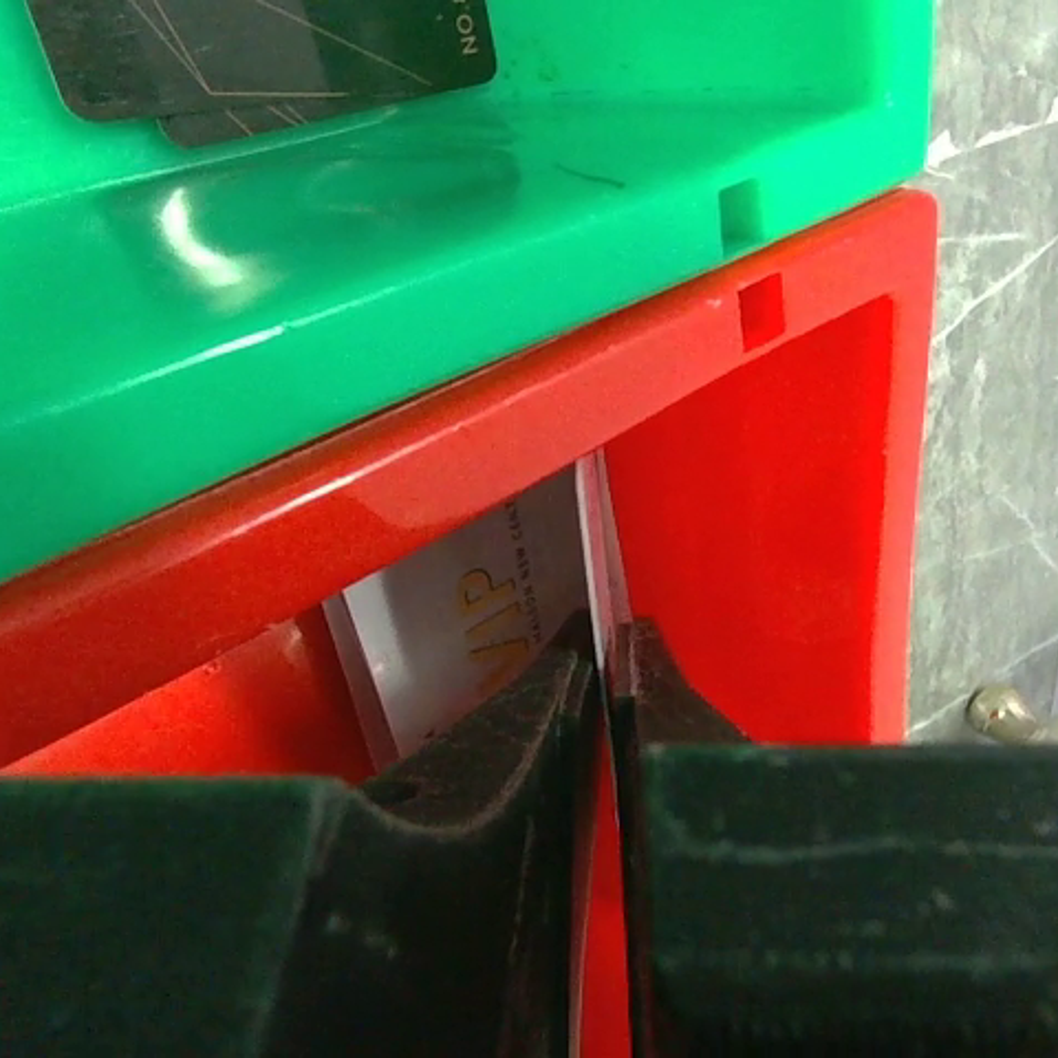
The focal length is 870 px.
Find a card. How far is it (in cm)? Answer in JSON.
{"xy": [126, 56], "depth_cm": 10.6}
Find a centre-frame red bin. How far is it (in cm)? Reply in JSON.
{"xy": [752, 397], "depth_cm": 13.2}
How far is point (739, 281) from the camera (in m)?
0.087
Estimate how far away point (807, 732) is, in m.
0.163
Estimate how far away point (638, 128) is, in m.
0.101
